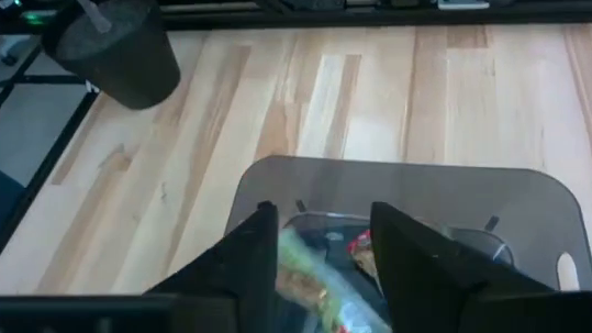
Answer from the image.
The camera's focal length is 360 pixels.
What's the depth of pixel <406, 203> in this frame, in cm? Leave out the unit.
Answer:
25.0
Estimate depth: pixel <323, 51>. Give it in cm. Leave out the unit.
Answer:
40.2
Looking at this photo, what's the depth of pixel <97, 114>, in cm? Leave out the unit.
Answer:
42.7
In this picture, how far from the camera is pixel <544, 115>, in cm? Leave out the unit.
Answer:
30.8
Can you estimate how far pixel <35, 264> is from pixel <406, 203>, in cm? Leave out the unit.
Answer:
34.1
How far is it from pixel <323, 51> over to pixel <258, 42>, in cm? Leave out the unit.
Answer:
8.4
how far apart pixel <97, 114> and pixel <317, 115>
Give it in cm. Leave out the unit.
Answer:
26.9
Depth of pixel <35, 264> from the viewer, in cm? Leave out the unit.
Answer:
33.8
